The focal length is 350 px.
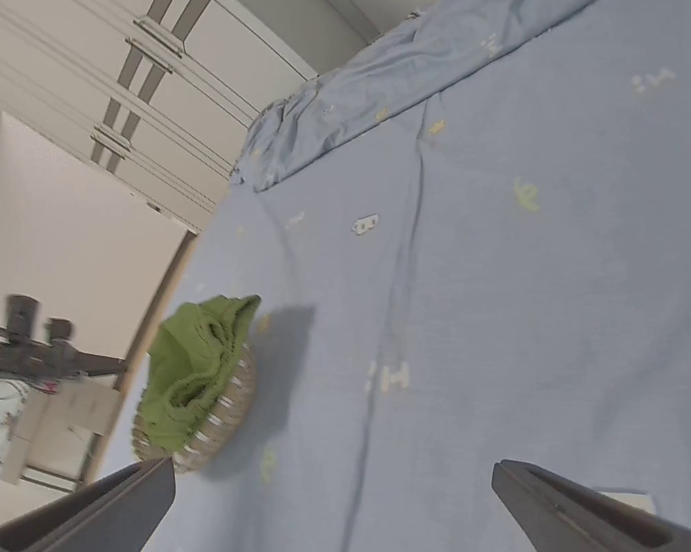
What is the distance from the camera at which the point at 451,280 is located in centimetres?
35.3

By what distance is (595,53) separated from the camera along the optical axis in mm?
358

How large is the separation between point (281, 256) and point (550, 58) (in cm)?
54.5

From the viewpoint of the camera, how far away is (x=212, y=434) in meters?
0.401

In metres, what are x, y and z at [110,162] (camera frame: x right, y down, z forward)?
(-1.476, -0.736, 1.891)

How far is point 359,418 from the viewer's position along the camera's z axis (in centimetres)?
33.6

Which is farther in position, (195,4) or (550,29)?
(195,4)

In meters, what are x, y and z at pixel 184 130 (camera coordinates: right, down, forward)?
(-0.789, -0.730, 1.566)

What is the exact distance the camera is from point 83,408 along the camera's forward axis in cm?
242.1

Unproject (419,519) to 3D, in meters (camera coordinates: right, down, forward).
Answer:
(0.061, 0.192, 0.240)

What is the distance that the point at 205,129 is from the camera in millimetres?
1541

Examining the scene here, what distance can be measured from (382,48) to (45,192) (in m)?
2.989

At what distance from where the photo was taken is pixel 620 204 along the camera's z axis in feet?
0.851

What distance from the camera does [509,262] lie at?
0.315m

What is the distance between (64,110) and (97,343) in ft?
6.615

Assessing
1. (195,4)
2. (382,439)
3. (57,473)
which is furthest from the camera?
(57,473)

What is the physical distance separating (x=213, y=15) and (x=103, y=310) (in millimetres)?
2658

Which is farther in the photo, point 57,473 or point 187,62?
point 57,473

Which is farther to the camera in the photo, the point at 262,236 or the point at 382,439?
the point at 262,236

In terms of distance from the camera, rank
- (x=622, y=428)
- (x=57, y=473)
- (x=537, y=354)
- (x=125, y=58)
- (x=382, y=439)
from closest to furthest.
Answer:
(x=622, y=428)
(x=537, y=354)
(x=382, y=439)
(x=125, y=58)
(x=57, y=473)

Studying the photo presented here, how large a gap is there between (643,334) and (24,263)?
3489 mm

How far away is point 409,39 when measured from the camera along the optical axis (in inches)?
27.82

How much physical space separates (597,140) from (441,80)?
35.3 cm
